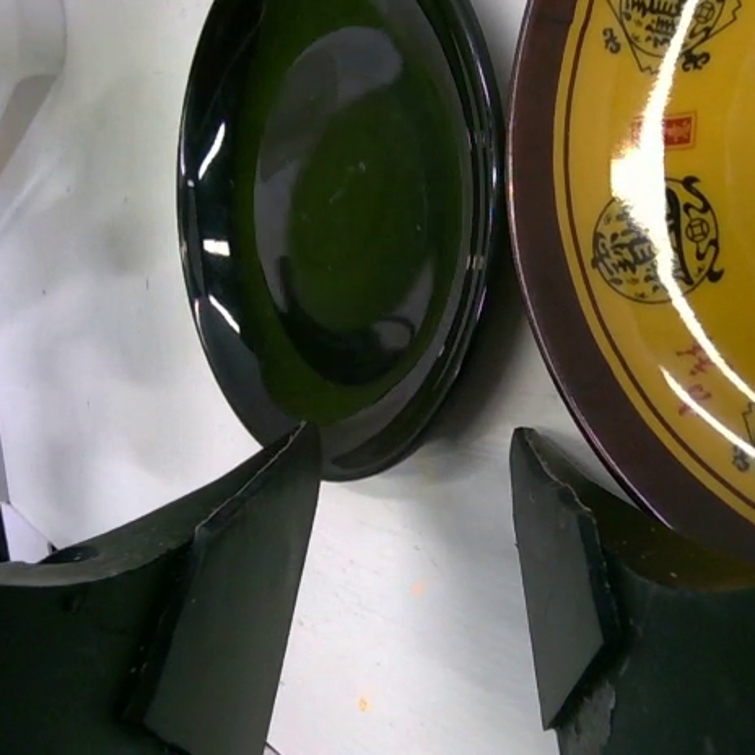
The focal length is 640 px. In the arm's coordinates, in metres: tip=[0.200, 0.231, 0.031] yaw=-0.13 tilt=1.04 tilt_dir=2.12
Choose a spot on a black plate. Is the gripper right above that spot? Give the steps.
Black plate: at (342, 152)
Going straight down, the gripper lands at: (419, 444)
Offset right in the image ≈ -0.046 m
Offset up in the image ≈ 0.074 m
Image right, in the arm's axes = (cos(yaw), sin(yaw)) = (cos(-0.13), sin(-0.13)) = (0.992, -0.130)
Image up, in the arm's axes = (-sin(yaw), cos(yaw)) = (0.130, 0.992)
Move = offset right × image right + offset up × image up = -0.046 × (0.992, -0.130) + 0.074 × (0.130, 0.992) = (-0.036, 0.079) m
Target = tip + move = (0.200, 0.231) + (-0.036, 0.079) = (0.164, 0.310) m
Distance to move = √((-0.036)² + 0.079²) = 0.087 m
Lined up (within 0.02 m)? 0.087 ≥ 0.02, so no
